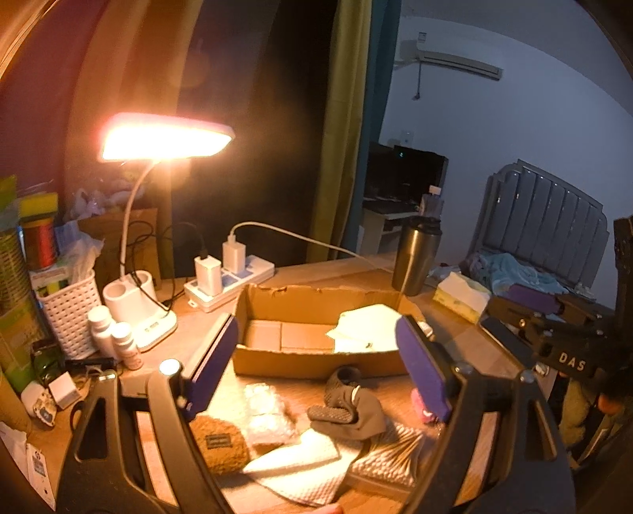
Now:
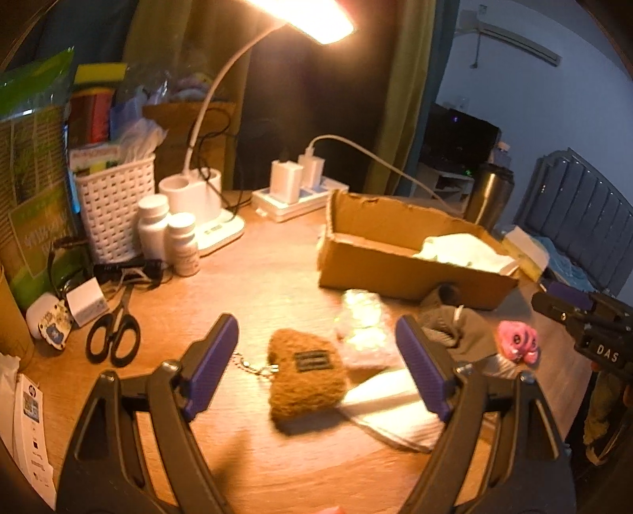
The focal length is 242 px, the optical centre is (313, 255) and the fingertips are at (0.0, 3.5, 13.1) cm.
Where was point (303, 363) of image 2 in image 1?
[211, 442]
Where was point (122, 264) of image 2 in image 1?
[85, 361]
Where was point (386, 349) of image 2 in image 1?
[277, 432]
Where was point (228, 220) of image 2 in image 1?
[163, 316]
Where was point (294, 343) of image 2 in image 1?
[205, 428]
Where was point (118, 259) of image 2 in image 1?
[82, 355]
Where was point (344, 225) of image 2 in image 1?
[261, 312]
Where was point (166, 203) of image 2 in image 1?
[108, 315]
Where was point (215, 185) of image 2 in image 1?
[147, 290]
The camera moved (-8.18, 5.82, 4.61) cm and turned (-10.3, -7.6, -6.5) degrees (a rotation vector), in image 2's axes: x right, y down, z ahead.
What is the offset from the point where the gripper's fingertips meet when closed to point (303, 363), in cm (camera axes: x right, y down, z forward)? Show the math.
Same point in image 1: (211, 442)
Lens distortion: too large to triangulate
Estimated depth ~ 15.4 cm
Right of the camera ~ -0.7 cm
Down from the camera ~ 7.4 cm
Offset = (right, down, depth) - fingertips = (-0.7, 7.4, 15.4) - (0.0, 3.5, 13.1) = (-0.7, 3.9, 2.3) cm
If I closed now, would that point be between the fingertips? no
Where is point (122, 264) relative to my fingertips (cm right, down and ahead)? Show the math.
Same point in image 1: (85, 361)
Lens distortion: too large to triangulate
Estimated depth ~ 19.3 cm
Right of the camera ~ -19.8 cm
Down from the camera ~ 1.0 cm
Offset = (right, down, depth) - fingertips = (-19.8, 1.0, 19.3) - (0.0, 3.5, 13.1) = (-19.8, -2.5, 6.2) cm
If I closed now, would that point be between the fingertips? no
